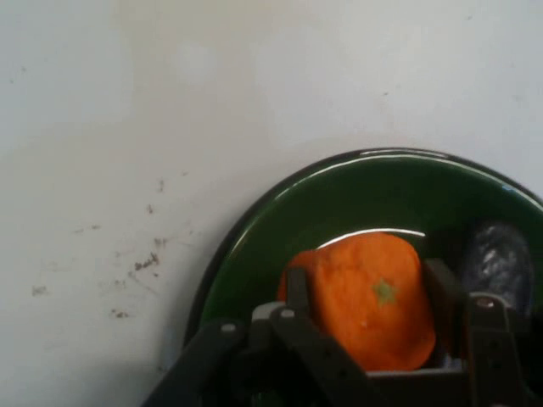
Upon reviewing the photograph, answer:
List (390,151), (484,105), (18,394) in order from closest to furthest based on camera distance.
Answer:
(18,394) < (390,151) < (484,105)

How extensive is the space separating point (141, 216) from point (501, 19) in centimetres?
28.0

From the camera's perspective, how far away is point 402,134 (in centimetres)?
30.4

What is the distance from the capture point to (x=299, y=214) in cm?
25.7

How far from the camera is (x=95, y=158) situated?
25.7 cm

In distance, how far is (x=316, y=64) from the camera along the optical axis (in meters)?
0.309

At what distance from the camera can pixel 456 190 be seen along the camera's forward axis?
0.268 metres

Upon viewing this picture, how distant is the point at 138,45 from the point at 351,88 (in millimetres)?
125

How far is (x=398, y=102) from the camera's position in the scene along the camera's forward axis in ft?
1.024

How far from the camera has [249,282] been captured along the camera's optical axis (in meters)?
0.242

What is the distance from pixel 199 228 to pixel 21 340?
0.091 metres

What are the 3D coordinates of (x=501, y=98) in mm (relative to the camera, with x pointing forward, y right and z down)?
(332, 147, -67)

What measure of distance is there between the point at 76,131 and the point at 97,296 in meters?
0.085

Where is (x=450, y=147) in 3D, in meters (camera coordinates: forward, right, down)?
(0.309, 0.107, -0.033)

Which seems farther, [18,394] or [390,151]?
[390,151]

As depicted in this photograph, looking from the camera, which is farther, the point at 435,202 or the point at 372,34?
the point at 372,34

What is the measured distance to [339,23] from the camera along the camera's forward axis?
324 mm
